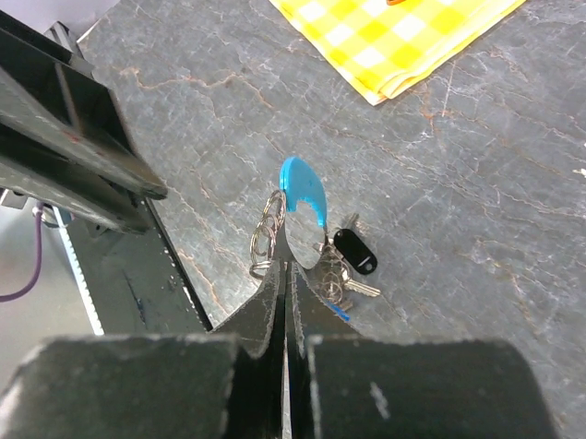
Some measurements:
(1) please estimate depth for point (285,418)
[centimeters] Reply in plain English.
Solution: The camera is 7.5 centimetres from point (285,418).
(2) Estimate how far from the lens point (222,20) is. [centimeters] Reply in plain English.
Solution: Roughly 46.8 centimetres.
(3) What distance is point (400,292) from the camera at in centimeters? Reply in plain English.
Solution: Depth: 31.3 centimetres.
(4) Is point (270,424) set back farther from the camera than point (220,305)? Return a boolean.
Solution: False
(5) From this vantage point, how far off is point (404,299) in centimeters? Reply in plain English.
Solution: 31.1 centimetres.
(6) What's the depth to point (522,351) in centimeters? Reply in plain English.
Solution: About 27.3 centimetres.
